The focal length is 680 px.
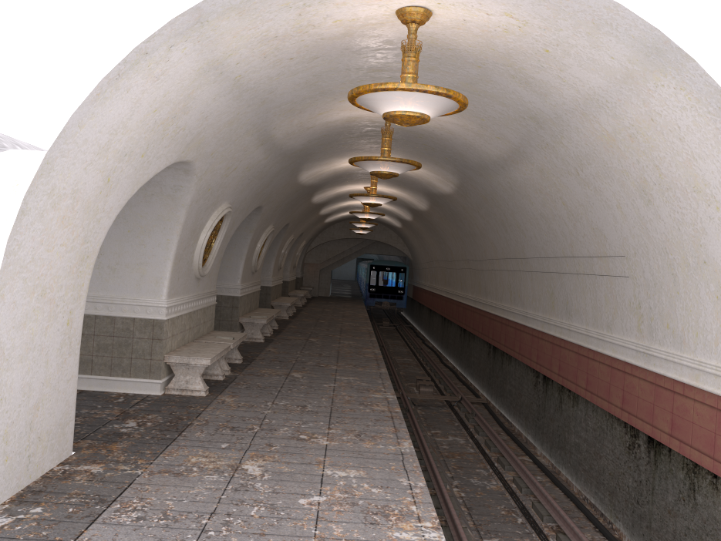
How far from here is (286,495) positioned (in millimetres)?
5462

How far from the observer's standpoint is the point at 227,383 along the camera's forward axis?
9964 mm

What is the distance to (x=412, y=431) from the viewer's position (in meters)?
12.1

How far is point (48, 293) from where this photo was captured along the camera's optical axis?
5.30 m

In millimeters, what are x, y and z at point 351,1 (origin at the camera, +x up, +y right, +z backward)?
(2132, -73, -5399)

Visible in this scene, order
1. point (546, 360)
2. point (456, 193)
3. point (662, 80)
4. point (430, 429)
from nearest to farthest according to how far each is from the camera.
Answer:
point (662, 80) → point (546, 360) → point (430, 429) → point (456, 193)

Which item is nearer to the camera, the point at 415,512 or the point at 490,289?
the point at 415,512

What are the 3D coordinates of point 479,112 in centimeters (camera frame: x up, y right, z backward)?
(194, 146, -837)

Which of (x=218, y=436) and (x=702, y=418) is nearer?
(x=702, y=418)

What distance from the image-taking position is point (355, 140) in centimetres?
1165

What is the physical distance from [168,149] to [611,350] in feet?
18.4

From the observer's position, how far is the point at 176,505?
5082 mm

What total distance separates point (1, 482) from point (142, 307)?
13.5 feet

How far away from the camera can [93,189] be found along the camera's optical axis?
18.0 ft

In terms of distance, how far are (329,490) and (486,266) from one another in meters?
10.7

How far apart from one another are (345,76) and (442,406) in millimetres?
9331

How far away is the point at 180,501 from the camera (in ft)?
16.9

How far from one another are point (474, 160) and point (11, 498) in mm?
8018

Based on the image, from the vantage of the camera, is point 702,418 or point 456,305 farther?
point 456,305

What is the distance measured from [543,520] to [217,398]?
4281 mm

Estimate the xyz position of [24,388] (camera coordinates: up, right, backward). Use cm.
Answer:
(-88, -249, -509)

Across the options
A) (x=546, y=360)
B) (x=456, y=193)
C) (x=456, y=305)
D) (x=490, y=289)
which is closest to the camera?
(x=546, y=360)

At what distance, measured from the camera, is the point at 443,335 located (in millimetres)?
23225
